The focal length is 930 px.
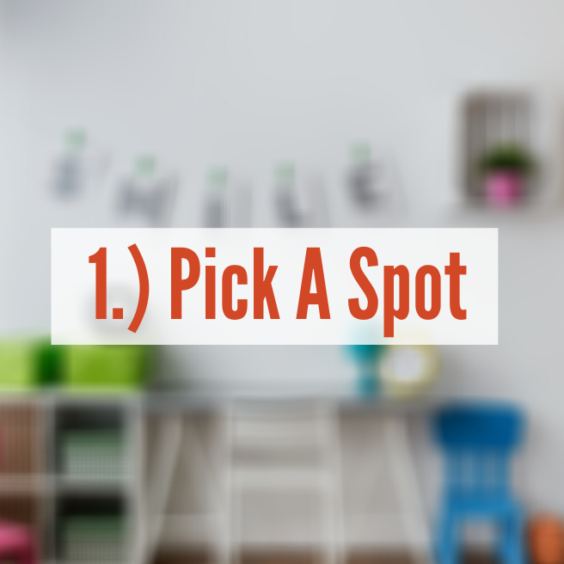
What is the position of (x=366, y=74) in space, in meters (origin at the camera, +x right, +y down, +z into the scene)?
(0.35, -0.87, 3.89)

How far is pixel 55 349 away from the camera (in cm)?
379

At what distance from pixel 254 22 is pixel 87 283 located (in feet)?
4.28

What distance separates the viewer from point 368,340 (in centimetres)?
372

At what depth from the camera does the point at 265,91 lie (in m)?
3.90

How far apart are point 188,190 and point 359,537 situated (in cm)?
161

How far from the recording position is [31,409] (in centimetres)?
349

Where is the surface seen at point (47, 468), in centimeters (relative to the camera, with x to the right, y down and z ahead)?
(-89, 71, 350)

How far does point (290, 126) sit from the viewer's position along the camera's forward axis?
3.89 metres

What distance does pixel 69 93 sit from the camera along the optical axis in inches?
154

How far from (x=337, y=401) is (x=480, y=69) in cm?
152

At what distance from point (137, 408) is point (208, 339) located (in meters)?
0.50

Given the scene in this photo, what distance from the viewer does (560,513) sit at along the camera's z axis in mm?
3843

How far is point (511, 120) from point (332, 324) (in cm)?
114

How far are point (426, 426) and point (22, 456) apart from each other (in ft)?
5.36

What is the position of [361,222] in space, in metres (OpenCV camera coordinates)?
(0.33, -0.25, 3.88)

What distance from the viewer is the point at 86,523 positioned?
139 inches

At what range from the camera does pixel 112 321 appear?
3772 mm
